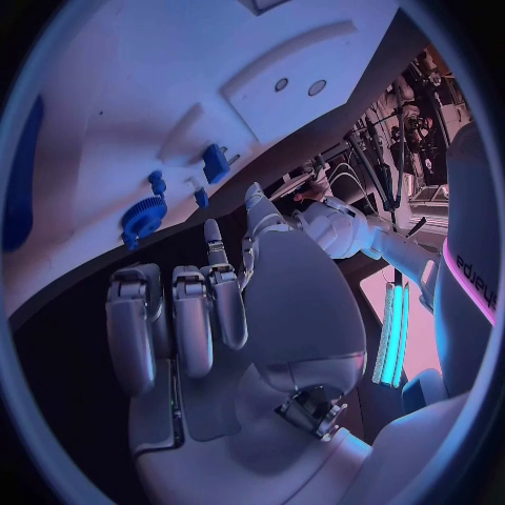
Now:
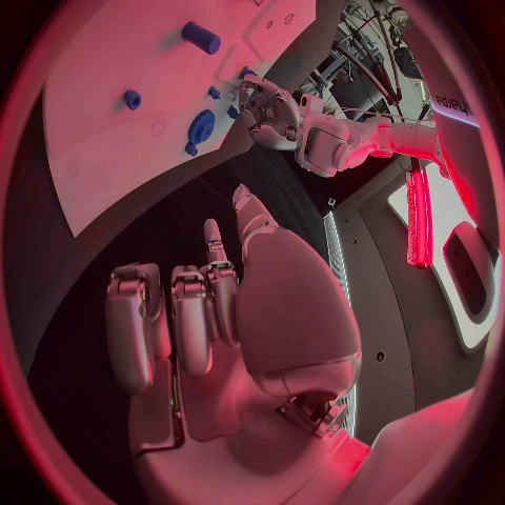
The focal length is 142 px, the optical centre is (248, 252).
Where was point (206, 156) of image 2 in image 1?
[165, 228]
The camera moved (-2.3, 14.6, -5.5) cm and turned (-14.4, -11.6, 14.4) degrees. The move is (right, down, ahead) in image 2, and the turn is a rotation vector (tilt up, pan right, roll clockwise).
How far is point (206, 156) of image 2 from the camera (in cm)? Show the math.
Match in image 1: (165, 228)
Lens distortion: too large to triangulate
Estimated depth ≈ 37.1 cm
